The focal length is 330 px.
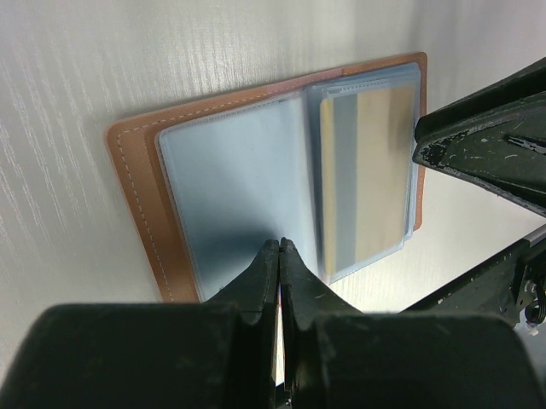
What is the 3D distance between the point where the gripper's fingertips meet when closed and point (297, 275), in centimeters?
5.0

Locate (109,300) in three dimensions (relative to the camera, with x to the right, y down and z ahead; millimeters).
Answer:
(-62, 35, 122)

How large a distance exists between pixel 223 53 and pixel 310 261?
10.1 centimetres

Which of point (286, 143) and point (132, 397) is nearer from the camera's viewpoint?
point (132, 397)

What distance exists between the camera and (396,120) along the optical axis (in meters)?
0.164

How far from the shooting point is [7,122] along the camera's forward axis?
0.300ft

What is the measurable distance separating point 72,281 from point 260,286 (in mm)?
70

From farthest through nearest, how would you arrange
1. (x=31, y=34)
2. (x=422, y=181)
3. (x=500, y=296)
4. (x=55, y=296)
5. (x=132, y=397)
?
1. (x=500, y=296)
2. (x=422, y=181)
3. (x=55, y=296)
4. (x=31, y=34)
5. (x=132, y=397)

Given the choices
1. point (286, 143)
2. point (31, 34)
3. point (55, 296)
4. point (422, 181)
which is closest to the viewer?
point (31, 34)

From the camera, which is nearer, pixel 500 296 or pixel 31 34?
pixel 31 34

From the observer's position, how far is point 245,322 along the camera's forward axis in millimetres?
41

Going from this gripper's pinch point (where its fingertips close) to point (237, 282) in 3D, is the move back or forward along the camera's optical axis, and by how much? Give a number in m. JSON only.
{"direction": "back", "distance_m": 0.054}

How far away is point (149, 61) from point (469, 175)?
0.135 m

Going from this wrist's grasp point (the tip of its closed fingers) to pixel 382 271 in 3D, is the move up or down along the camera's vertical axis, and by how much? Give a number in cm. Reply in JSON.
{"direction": "down", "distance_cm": 2.4}

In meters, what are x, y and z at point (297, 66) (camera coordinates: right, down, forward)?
(0.008, -0.056, 0.135)

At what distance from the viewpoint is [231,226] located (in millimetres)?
137

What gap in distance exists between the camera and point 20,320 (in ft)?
0.355

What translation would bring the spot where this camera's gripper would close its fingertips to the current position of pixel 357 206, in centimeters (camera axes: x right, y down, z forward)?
(3.9, -1.8, 1.8)

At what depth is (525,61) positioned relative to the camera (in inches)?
9.11

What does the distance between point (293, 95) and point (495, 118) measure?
0.079 meters

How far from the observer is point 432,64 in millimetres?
179

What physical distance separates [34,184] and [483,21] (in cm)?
23.7

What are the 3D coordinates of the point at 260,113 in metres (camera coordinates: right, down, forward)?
(-0.007, -0.036, 0.129)

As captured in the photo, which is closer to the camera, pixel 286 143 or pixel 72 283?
pixel 72 283

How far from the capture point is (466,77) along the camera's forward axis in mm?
199

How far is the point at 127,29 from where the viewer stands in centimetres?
10.0

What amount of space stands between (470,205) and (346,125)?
15.8 centimetres
